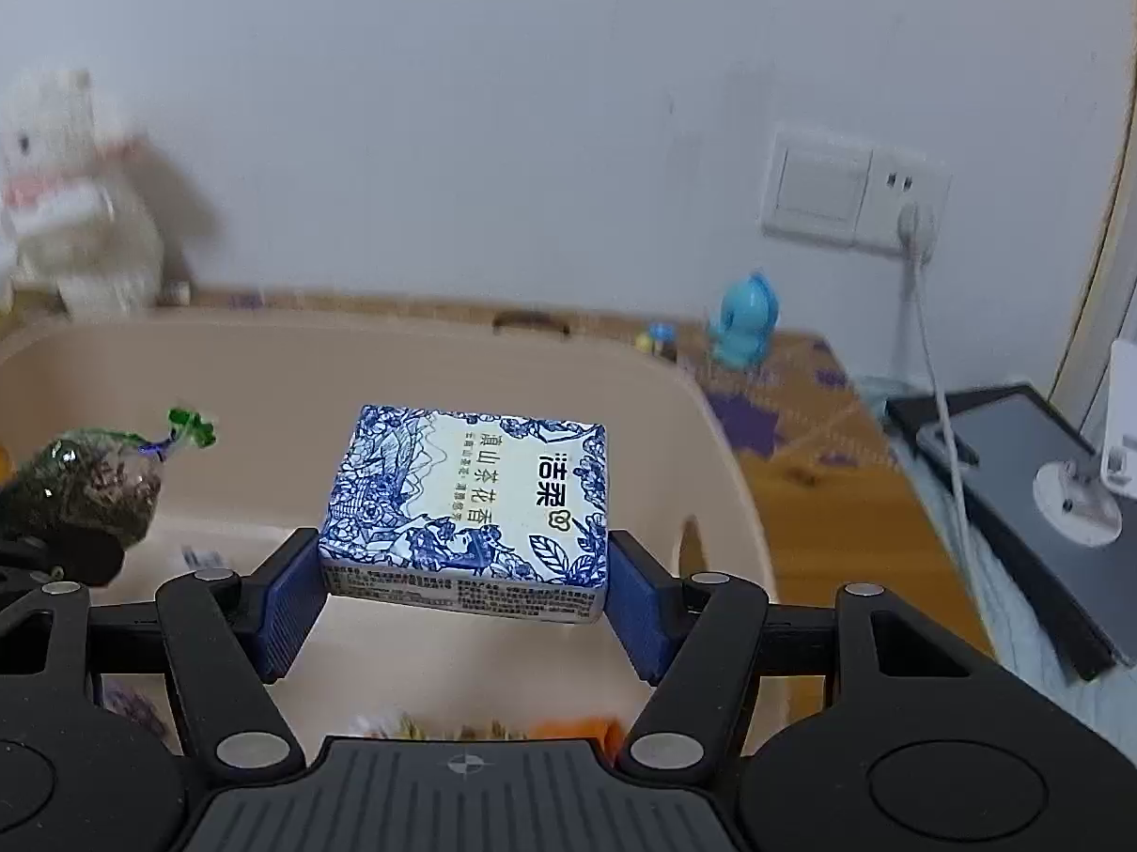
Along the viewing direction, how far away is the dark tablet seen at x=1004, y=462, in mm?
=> 460 millimetres
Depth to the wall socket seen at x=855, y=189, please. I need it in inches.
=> 20.0 inches
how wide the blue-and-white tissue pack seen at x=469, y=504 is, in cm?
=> 5.6 centimetres
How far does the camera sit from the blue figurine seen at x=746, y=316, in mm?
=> 496 millimetres
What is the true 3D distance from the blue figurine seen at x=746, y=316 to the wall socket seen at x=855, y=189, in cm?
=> 16.2 centimetres
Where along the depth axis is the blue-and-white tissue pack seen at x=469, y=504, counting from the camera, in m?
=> 0.137 metres
